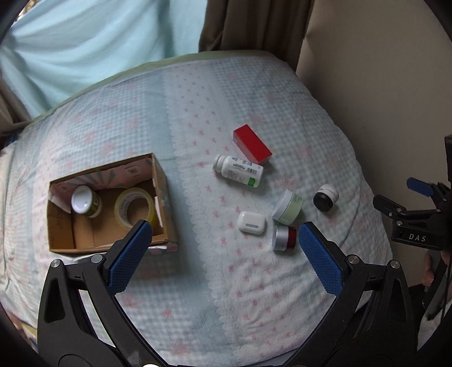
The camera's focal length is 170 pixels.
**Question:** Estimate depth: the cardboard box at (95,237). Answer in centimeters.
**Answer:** 30.8 cm

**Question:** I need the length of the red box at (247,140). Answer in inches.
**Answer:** 4.2 in

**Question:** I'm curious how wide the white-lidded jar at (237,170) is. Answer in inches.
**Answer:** 1.8 in

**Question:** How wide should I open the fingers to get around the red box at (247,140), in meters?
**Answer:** 0.050 m

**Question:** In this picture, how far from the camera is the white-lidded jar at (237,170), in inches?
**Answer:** 14.0 in

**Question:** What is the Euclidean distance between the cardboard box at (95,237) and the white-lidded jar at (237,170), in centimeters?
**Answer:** 37.8 cm

